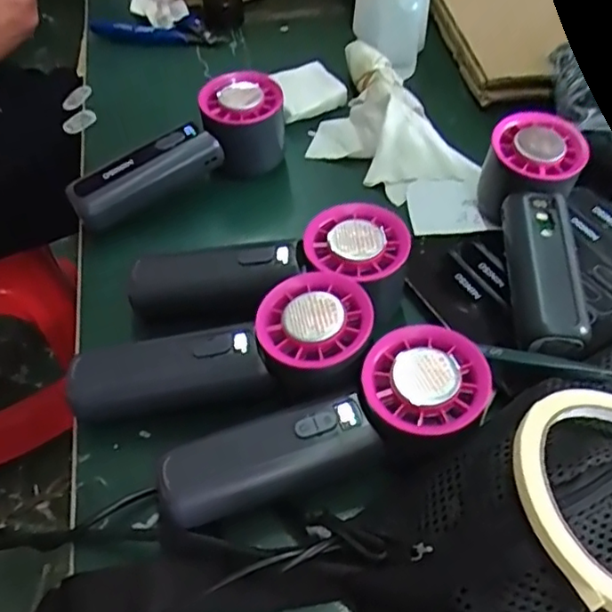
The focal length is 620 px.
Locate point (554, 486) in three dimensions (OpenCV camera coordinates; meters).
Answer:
(0.094, 0.068, 0.235)

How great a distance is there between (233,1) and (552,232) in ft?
1.32

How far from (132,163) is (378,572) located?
0.29 metres

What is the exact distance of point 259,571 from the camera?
25.9 cm

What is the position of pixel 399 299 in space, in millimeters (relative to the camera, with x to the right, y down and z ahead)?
(56, -4, 367)

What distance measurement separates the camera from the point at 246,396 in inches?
12.55

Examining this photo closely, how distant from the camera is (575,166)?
378 millimetres

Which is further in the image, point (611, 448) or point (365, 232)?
point (365, 232)

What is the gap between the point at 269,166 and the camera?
457mm

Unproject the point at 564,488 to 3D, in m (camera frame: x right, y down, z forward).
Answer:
(0.098, 0.069, 0.235)

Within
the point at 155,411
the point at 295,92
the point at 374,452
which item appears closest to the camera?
the point at 374,452

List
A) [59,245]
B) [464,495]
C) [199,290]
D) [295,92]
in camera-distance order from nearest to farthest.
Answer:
1. [464,495]
2. [199,290]
3. [295,92]
4. [59,245]

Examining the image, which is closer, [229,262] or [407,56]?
[229,262]

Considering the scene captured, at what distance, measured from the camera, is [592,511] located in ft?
0.77

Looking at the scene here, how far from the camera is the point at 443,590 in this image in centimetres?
23.8

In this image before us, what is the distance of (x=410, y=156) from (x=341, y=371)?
0.732 ft

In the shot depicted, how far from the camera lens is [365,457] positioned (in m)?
0.29

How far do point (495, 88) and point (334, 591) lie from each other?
40.4 centimetres

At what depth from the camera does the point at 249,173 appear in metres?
0.45

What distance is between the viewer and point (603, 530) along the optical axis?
0.759ft

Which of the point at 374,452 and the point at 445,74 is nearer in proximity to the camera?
the point at 374,452

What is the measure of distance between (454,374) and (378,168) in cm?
21.1

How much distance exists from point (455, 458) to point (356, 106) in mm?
323
